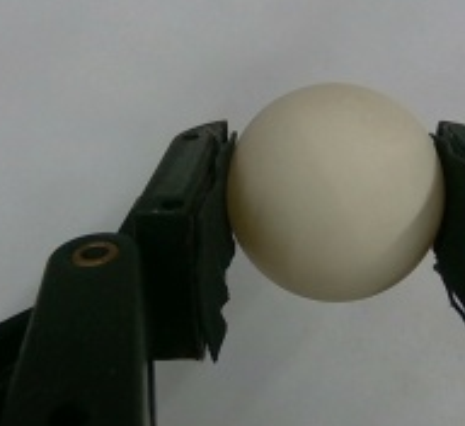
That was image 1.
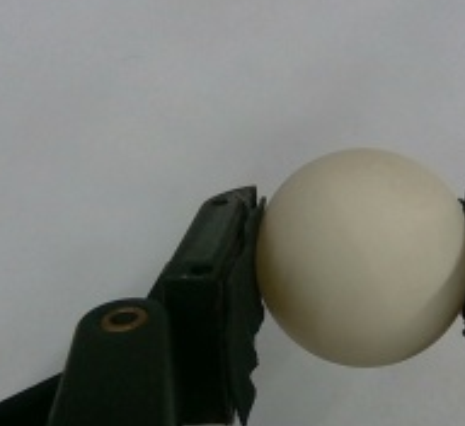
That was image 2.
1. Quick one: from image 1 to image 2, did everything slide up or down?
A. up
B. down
B. down
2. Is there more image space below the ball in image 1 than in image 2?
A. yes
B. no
A. yes
